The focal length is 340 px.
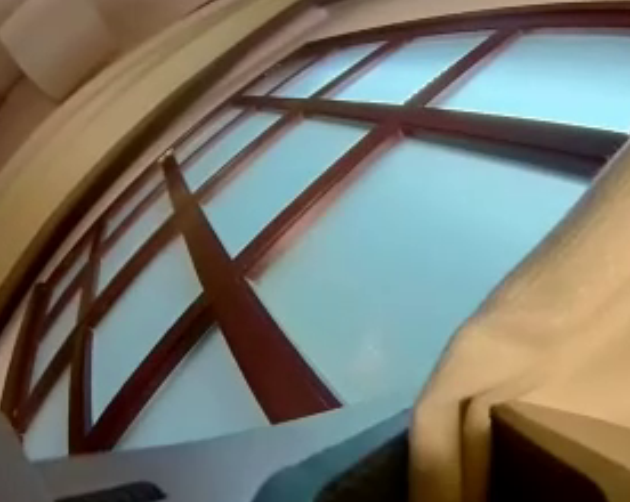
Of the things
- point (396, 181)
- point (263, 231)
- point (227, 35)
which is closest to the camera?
point (396, 181)

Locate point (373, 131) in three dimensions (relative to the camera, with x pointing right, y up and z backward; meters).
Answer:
(0.058, 0.133, -0.373)

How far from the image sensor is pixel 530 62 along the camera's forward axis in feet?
0.94

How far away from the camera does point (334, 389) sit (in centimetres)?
19.7

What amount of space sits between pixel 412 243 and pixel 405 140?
0.14 metres

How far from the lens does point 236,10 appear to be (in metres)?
1.04

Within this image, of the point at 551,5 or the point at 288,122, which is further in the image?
the point at 288,122

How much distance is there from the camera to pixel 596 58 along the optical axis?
229mm

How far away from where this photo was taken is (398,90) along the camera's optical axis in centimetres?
41.8

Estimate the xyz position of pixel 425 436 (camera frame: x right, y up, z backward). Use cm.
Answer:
(2.6, -5.2, -8.7)

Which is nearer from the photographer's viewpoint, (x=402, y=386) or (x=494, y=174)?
(x=402, y=386)

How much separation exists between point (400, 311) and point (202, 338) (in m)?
0.20

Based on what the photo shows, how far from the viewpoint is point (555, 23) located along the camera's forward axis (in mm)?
318

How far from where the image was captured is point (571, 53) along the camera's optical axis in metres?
0.26

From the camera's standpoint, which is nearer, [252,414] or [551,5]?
[252,414]

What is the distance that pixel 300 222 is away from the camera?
13.27 inches

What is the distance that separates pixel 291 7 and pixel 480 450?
1404 mm

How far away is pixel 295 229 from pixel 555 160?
0.23 m

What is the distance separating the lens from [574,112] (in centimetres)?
20.4

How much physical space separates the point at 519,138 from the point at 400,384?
201mm

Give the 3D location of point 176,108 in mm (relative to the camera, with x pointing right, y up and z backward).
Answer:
(-555, 518, -1340)

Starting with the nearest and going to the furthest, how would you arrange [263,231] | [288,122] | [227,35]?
[263,231] → [288,122] → [227,35]

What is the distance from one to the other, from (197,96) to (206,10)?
43.0cm
